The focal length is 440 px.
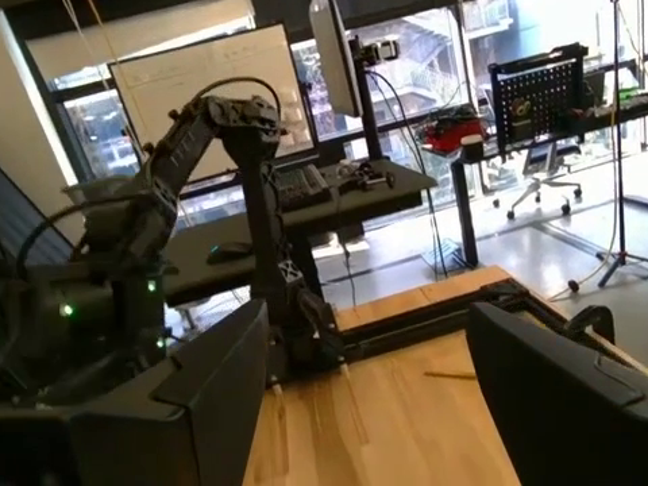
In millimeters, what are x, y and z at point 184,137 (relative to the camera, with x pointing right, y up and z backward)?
(-161, 123, -509)

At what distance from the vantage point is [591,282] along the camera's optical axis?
2.257m

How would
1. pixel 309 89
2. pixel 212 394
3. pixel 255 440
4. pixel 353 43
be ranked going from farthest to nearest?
pixel 309 89
pixel 353 43
pixel 255 440
pixel 212 394

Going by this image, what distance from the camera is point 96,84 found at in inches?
128.67

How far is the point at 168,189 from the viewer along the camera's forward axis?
472 millimetres

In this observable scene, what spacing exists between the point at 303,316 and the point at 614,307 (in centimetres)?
195.6

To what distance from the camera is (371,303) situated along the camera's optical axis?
0.833 meters

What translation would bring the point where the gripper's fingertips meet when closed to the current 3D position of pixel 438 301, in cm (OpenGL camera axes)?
(18.9, -8.6, -65.8)

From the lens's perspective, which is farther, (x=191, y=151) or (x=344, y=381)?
(x=344, y=381)

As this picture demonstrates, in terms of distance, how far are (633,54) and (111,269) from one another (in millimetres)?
4447

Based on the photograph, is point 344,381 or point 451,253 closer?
point 344,381

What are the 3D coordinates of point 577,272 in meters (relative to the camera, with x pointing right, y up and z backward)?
(1.427, -0.163, -2.400)

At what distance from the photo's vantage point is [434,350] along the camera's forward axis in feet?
2.184

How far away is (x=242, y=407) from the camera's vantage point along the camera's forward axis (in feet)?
0.267

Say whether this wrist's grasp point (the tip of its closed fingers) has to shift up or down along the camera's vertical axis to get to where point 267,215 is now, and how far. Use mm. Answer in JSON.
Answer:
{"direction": "up", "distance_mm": 58}

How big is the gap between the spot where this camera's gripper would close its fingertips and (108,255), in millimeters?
378

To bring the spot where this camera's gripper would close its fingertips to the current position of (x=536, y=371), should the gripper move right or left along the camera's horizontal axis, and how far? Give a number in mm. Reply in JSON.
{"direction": "right", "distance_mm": 24}

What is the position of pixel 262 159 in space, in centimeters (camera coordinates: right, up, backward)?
(-8.5, 11.6, -61.4)

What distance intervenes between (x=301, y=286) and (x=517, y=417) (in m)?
0.590

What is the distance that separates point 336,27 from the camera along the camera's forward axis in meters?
1.045

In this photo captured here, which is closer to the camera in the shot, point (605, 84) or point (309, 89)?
point (605, 84)

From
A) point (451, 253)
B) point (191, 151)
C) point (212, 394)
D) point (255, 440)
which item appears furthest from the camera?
point (451, 253)

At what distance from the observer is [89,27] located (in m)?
3.091

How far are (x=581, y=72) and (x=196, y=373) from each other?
2555 millimetres

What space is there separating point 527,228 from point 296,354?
9.532ft

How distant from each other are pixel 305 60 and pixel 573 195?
2.330 m

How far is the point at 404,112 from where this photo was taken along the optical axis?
10.809ft
